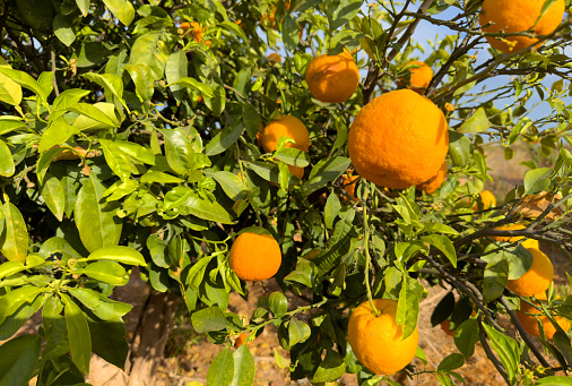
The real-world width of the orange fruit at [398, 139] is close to 8 cm.
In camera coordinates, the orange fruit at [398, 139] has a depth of 35 cm.
